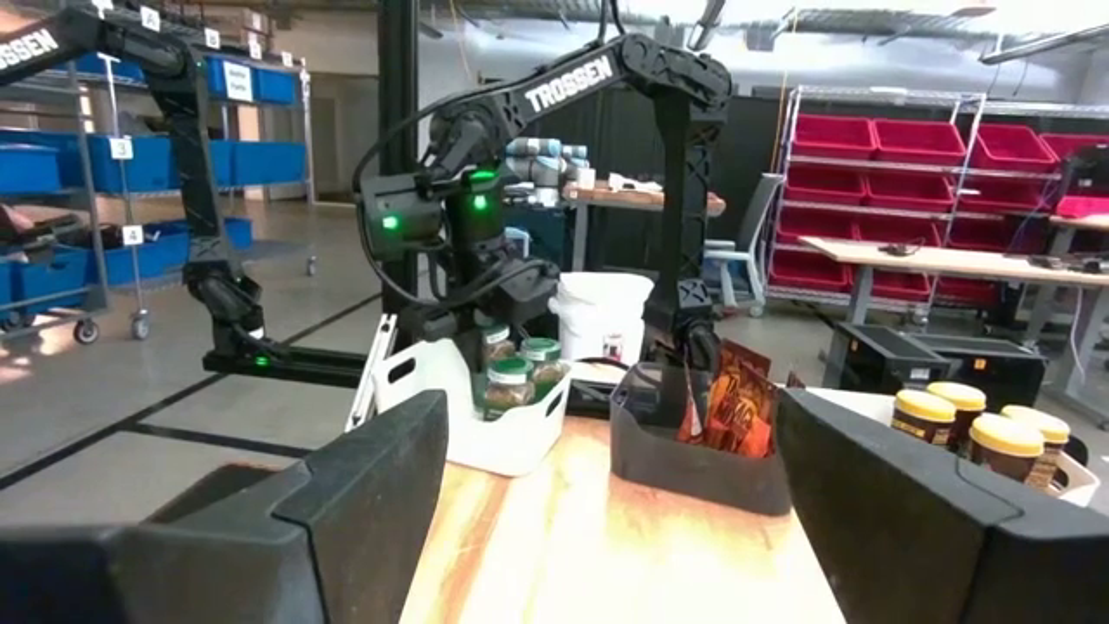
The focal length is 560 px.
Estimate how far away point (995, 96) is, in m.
4.41
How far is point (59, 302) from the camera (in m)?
2.76
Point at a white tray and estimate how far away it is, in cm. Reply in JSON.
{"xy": [503, 448], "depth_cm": 56.2}
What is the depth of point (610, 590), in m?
0.42
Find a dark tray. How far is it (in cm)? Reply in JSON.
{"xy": [714, 475], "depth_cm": 53.3}
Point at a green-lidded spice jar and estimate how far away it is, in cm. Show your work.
Location: (510, 389)
Edges: (509, 357), (509, 408)
Apparent span = 408 - 357 = 51 px
Physical span ~ 5.0 cm
Distance = focal length * physical span / apparent span = 560 * 5.0 / 51 = 54.9 cm
